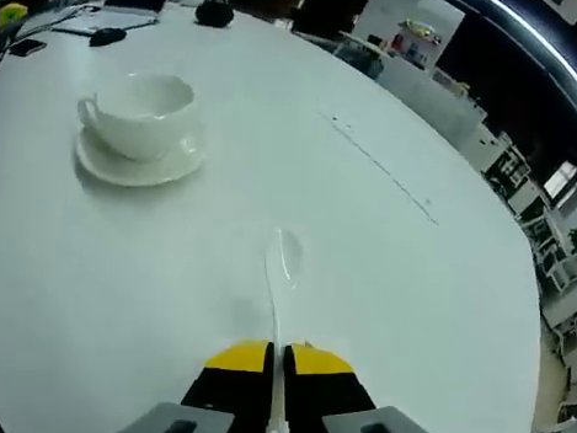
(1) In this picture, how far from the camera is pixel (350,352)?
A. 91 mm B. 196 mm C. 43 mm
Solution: B. 196 mm
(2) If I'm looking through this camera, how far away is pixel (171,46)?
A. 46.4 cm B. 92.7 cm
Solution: A. 46.4 cm
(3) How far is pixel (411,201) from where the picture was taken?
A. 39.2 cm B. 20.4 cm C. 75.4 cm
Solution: A. 39.2 cm
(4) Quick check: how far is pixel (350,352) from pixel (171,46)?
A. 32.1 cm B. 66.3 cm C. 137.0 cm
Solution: B. 66.3 cm
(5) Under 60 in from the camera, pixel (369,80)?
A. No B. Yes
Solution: B. Yes
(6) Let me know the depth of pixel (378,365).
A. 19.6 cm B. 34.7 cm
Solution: A. 19.6 cm
